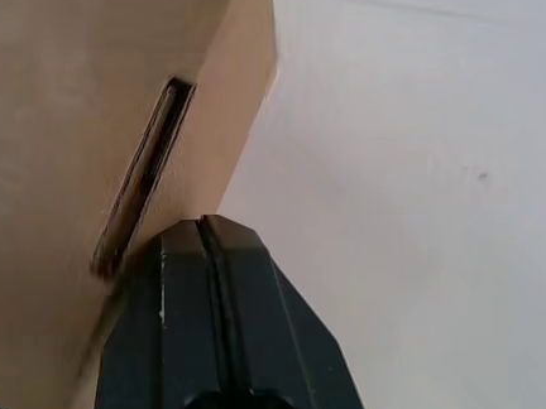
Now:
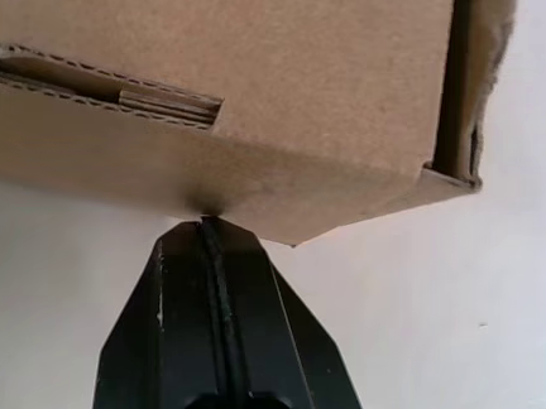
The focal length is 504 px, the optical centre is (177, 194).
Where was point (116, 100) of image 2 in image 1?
moved
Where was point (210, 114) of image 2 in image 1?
moved
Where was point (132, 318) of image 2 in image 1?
on the gripper
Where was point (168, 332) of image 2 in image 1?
on the gripper
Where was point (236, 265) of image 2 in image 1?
on the gripper
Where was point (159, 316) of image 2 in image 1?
on the gripper
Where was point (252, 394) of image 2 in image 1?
on the gripper
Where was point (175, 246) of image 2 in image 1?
on the gripper
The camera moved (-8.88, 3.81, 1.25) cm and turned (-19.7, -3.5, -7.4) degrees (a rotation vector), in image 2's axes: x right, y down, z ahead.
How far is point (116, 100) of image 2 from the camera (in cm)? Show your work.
Same point in image 1: it moved, so can't triangulate
Estimated depth: about 6.4 cm
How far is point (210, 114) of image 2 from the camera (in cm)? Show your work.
Same point in image 1: it moved, so can't triangulate
Estimated depth: about 6.2 cm
